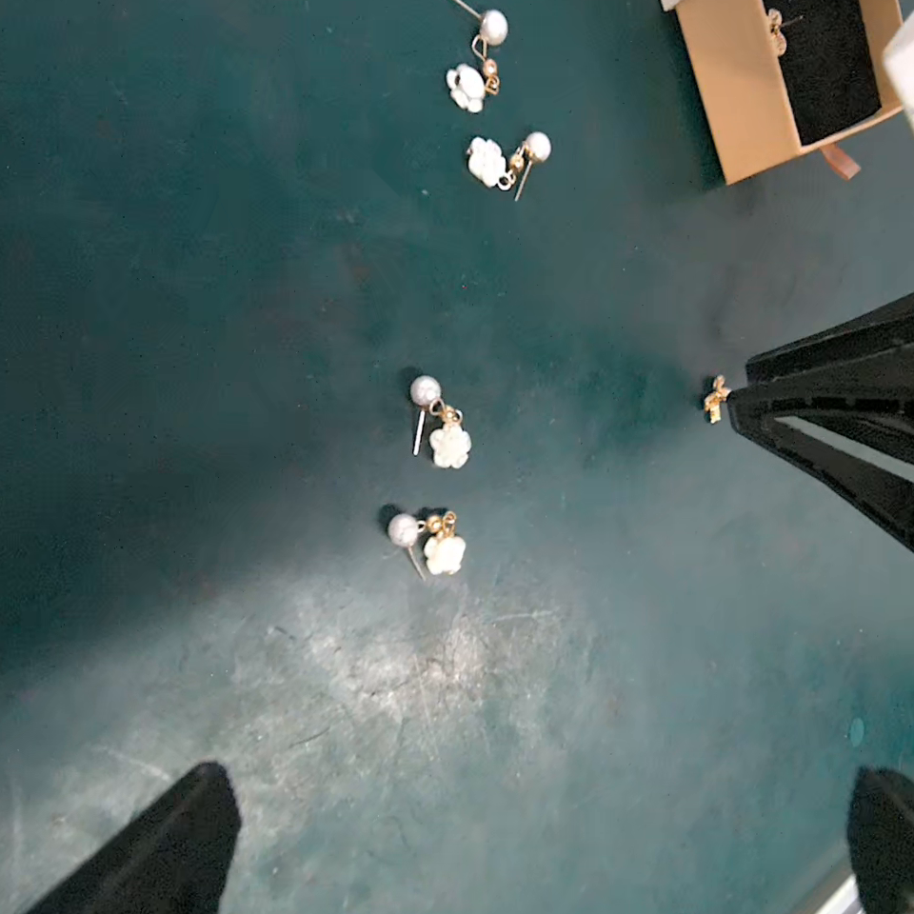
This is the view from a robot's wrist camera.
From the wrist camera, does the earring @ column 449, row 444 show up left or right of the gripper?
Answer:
Left
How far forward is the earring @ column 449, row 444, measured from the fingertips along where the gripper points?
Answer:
3.6 inches
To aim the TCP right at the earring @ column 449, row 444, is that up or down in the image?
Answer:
Up
